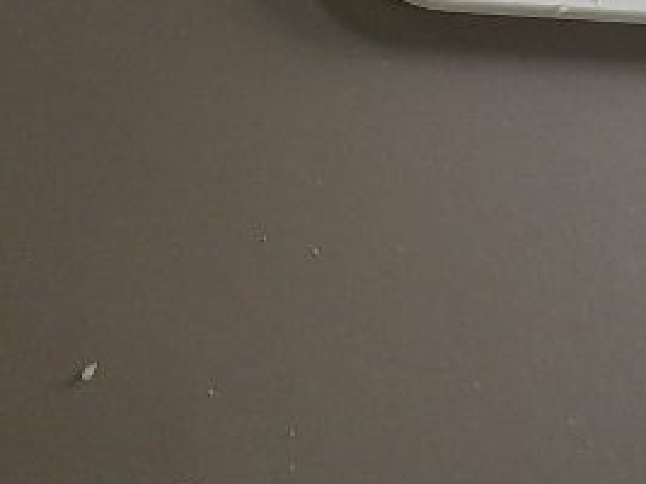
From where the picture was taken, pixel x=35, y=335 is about 10.9 inches away.
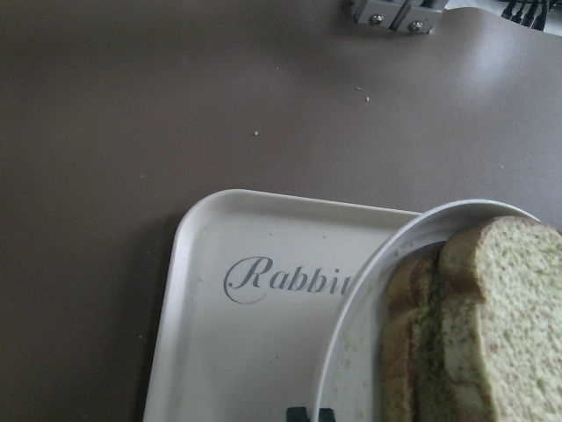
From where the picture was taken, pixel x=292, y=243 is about 9.6 inches away.
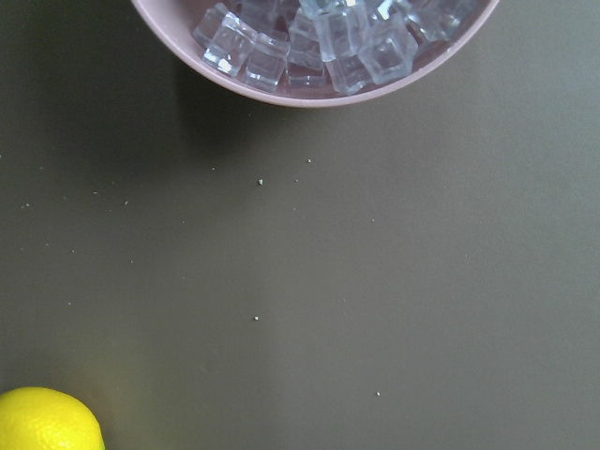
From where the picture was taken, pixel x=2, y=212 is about 12.6 inches away.
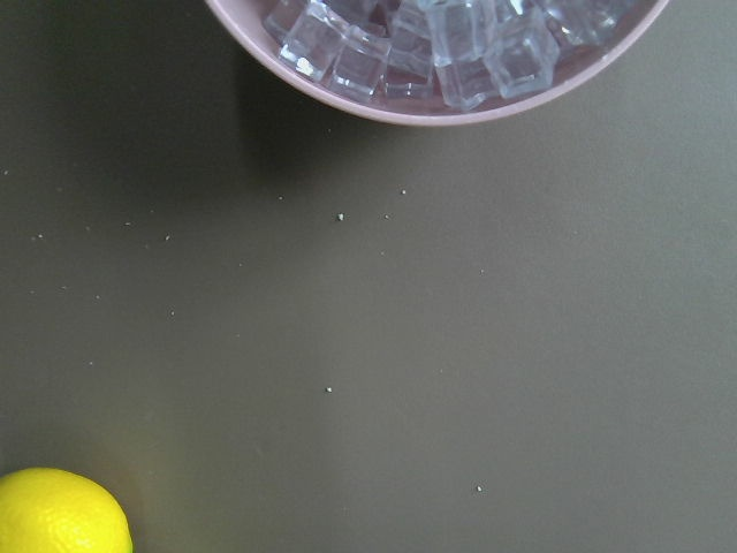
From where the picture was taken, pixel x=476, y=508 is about 12.6 inches away.
